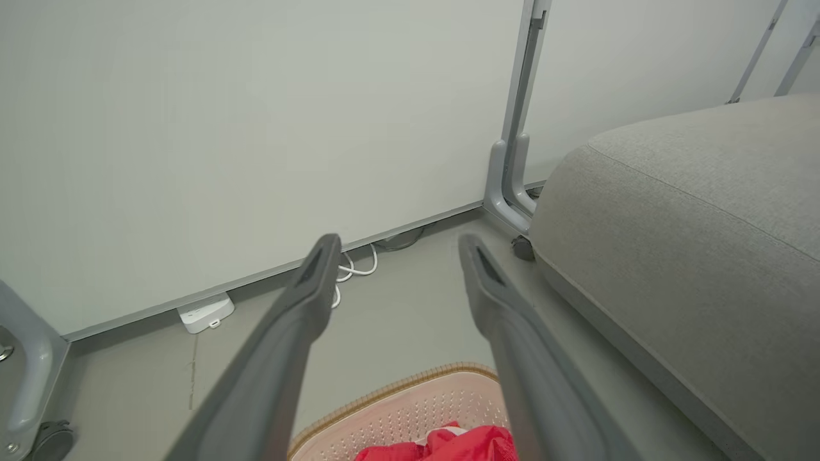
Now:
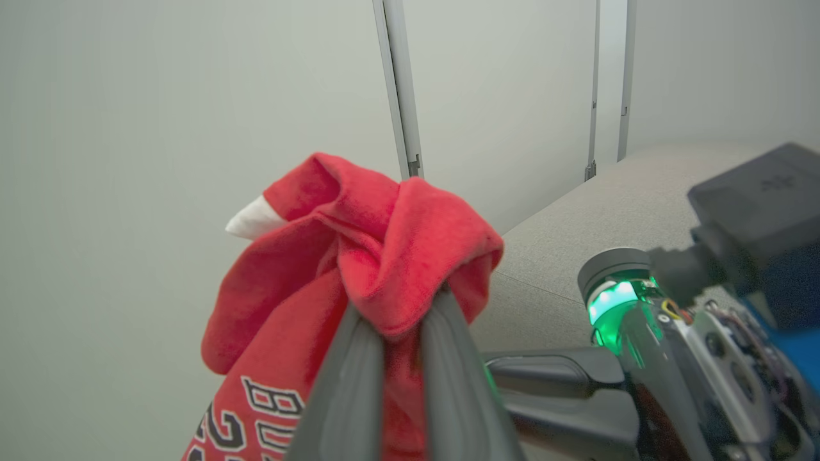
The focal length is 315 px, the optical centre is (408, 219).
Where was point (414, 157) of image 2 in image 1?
[539, 14]
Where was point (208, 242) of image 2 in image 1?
[309, 38]
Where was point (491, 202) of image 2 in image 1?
[604, 102]
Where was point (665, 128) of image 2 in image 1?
out of view
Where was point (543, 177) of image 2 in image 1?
[673, 95]
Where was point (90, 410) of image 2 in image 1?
[184, 173]
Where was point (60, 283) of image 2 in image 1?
[170, 36]
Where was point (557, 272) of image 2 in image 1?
[683, 166]
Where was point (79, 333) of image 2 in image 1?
[182, 94]
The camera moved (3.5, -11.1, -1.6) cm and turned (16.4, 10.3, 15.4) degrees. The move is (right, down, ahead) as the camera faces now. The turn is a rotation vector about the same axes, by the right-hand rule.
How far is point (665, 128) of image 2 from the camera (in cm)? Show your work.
In image 1: out of view, so can't triangulate
Depth ≈ 121.9 cm
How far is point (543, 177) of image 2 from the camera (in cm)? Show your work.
In image 1: (673, 95)
Lens distortion: too large to triangulate
Depth ≈ 121.4 cm
